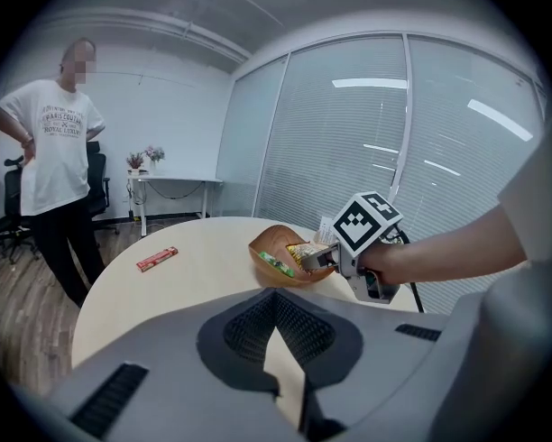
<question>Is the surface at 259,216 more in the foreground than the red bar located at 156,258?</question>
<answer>no</answer>
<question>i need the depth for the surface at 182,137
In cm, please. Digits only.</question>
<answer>151.5</answer>
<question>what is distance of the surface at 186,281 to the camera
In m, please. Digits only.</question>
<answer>0.257</answer>
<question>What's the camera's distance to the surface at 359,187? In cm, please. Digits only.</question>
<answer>75.8</answer>
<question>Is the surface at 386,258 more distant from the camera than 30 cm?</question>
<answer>no</answer>
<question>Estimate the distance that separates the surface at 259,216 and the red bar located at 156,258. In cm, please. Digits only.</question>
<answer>114.0</answer>
